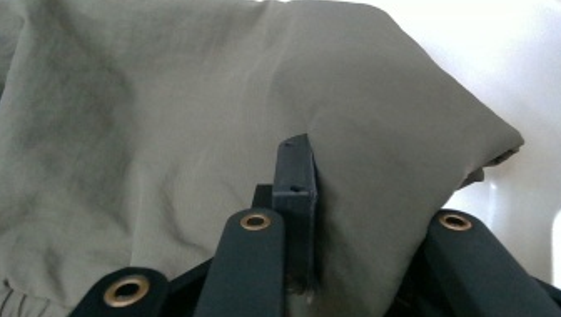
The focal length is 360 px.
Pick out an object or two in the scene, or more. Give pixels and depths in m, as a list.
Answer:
- fabric (196, 107): 0.146 m

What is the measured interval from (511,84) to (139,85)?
155mm

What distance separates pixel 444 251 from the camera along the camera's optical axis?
0.062 metres

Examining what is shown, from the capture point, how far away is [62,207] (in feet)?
0.495

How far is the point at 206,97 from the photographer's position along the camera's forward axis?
144 millimetres

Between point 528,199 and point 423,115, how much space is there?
0.099 meters

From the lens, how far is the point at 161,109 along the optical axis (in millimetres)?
153

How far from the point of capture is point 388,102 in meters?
0.088

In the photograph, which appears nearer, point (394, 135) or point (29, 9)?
point (394, 135)

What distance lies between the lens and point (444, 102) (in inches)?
3.47

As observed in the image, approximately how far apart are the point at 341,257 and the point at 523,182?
0.119 meters

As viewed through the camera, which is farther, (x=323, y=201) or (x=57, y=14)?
(x=57, y=14)

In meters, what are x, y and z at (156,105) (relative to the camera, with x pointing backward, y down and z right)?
(-0.154, -0.022, -0.052)

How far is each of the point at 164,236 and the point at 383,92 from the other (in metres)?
0.094

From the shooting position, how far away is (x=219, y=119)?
0.136m

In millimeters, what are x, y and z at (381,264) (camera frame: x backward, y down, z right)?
(-72, 21, 20)

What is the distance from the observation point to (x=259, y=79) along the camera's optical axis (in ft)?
0.404
